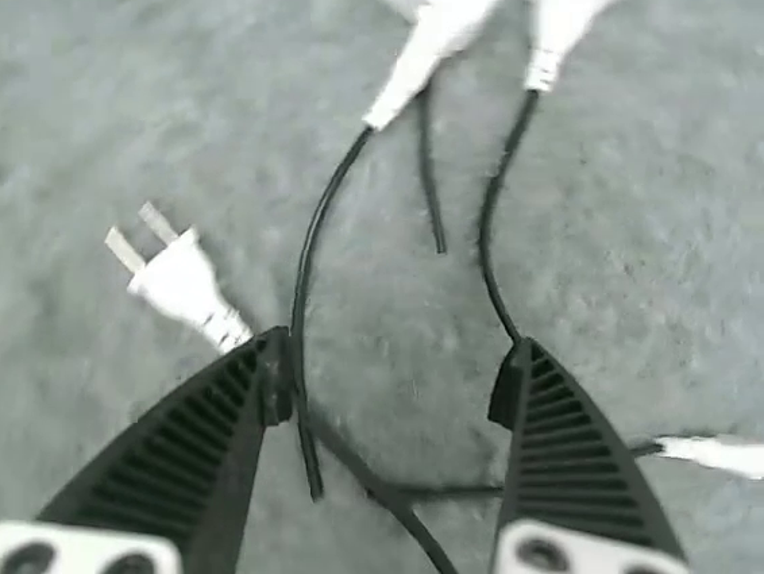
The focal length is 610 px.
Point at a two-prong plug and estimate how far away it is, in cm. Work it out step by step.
Position in the image: (177, 281)
Endpoints: (144, 300), (211, 263)
Size in the image = √((211 - 144)² + (300 - 263)²) = 77 px
Real size ≈ 2.3 cm
Distance from the camera = focal length × real size / size in the image = 610 × 2.3 / 77 = 18.2 cm
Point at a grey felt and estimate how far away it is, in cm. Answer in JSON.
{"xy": [62, 88], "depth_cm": 18.5}
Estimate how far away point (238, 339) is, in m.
0.196
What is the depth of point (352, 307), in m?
0.211
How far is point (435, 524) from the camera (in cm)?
21.9
